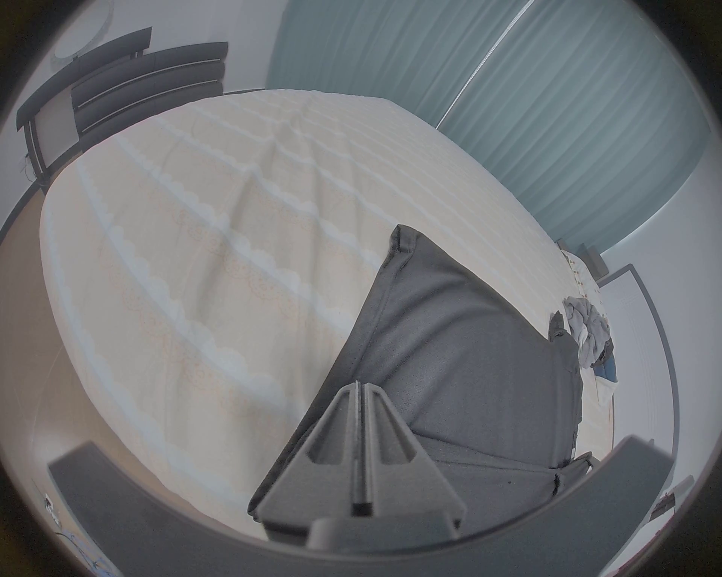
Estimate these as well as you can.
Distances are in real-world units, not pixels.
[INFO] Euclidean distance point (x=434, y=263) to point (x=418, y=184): 200 mm
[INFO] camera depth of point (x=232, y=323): 123 mm
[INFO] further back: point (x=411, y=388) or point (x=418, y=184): Point (x=418, y=184)
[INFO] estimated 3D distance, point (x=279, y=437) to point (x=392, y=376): 92 mm
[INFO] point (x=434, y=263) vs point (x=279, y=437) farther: Point (x=434, y=263)
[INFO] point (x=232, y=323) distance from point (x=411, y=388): 145 mm
